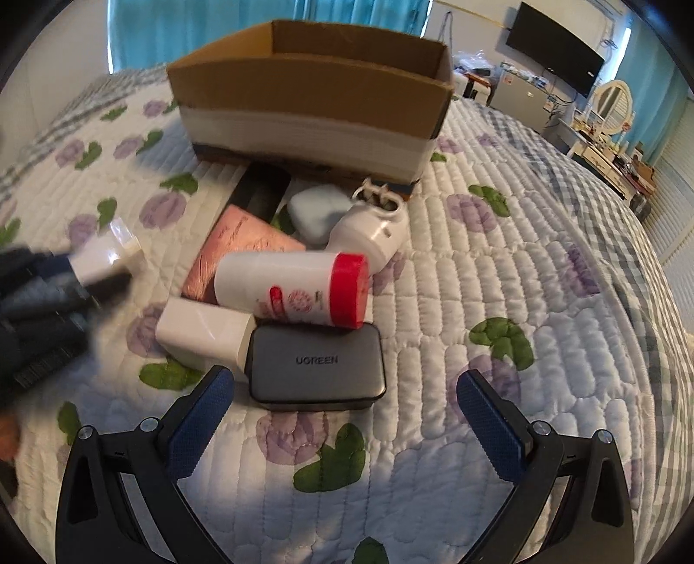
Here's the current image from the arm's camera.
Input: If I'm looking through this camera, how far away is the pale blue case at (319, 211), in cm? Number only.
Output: 18.8
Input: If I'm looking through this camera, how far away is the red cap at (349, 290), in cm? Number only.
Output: 11.1
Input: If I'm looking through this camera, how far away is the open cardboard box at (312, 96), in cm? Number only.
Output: 13.7
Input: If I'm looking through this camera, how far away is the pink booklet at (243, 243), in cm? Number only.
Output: 16.0
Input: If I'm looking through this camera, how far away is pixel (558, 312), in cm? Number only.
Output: 13.2
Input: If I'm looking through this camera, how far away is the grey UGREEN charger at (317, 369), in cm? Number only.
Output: 11.9
